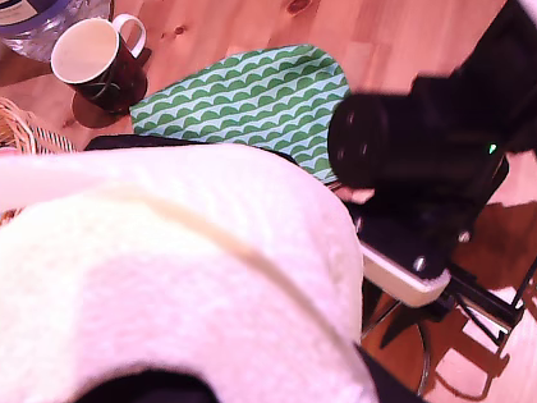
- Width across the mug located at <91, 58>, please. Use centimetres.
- around 9 cm
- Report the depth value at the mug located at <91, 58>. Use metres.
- around 0.64 m
